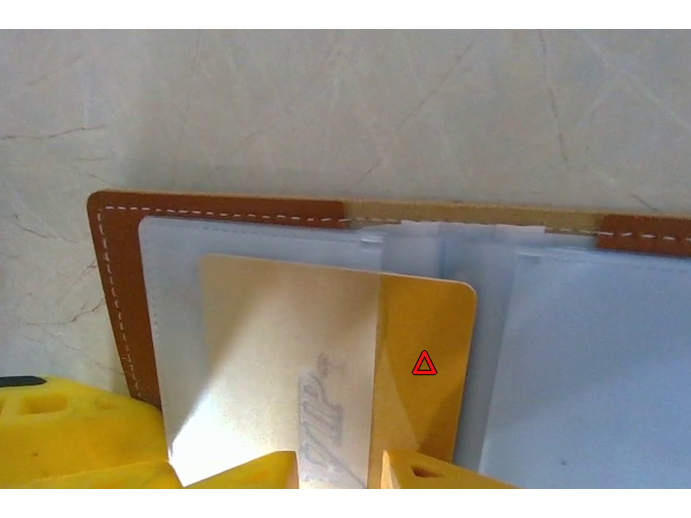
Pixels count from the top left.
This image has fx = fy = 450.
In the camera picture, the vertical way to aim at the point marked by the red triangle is up.
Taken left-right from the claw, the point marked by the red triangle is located 1.6 cm to the right.
